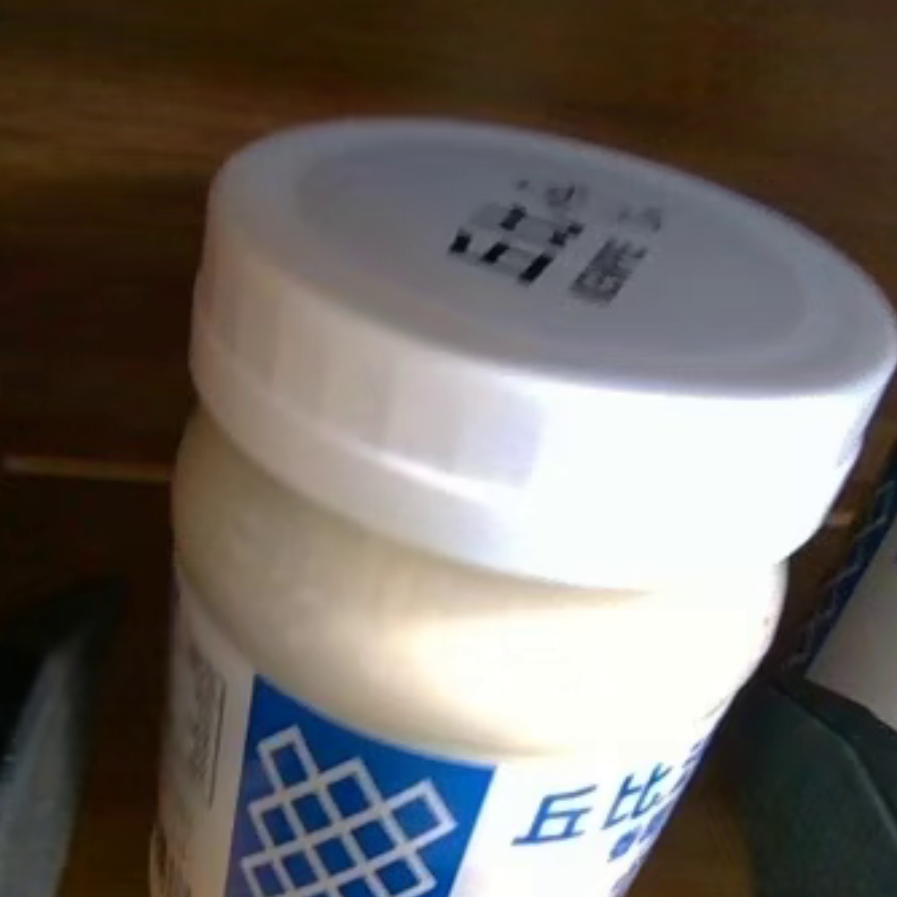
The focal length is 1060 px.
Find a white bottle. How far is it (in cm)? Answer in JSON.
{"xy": [535, 390], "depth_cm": 6.5}
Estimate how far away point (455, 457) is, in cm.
6.9
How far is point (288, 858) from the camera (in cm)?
9.7
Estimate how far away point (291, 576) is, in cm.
8.1
